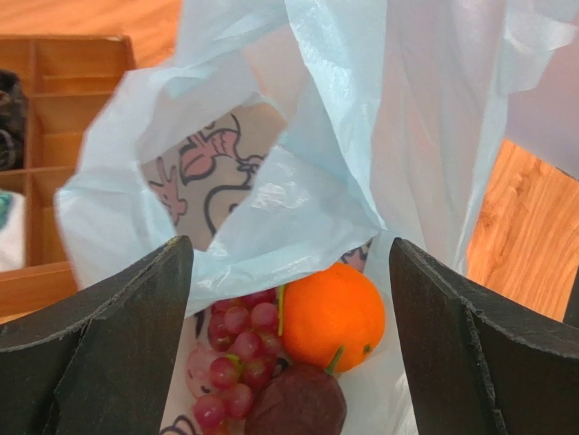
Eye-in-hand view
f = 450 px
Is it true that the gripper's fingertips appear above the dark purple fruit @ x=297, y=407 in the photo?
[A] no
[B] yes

B

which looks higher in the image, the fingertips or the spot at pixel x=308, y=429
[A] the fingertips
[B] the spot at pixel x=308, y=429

A

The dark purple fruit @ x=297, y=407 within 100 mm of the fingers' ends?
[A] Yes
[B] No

B

